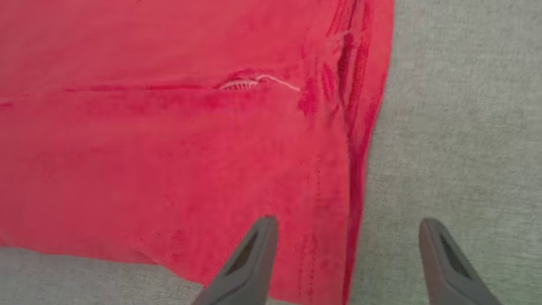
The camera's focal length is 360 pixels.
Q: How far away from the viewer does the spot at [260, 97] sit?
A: about 0.192m
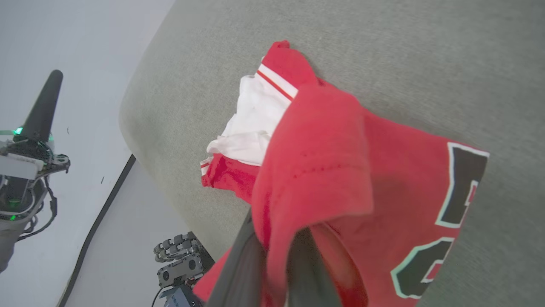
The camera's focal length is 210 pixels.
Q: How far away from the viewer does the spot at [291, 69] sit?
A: about 0.230m
